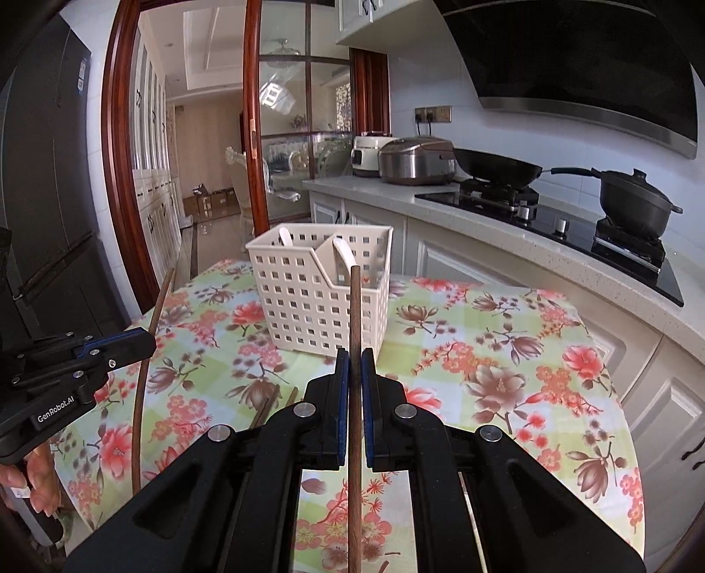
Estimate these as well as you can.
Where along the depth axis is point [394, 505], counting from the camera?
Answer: 17.2 cm
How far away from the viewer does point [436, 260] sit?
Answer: 73.4 cm
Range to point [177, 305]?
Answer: 45.6 cm
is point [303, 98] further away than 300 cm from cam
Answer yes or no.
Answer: no
